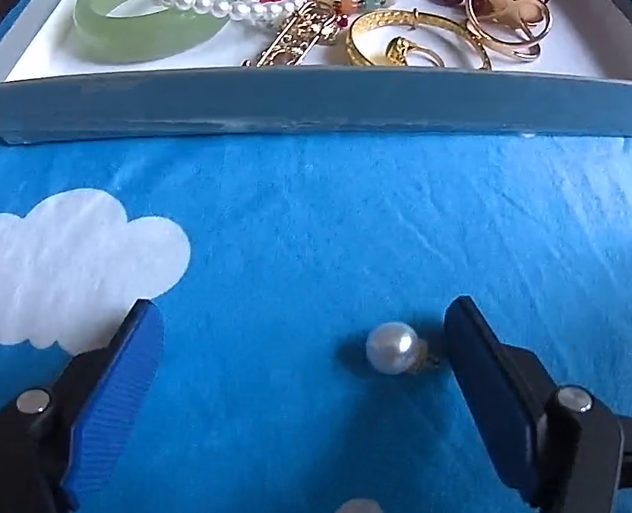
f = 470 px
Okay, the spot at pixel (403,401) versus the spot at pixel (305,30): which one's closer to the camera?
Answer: spot at pixel (403,401)
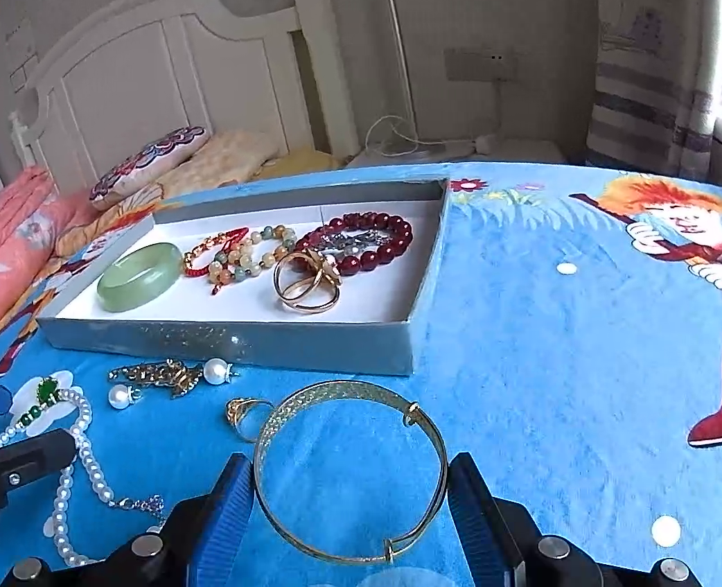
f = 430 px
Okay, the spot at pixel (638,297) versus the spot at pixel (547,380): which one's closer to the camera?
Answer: spot at pixel (547,380)
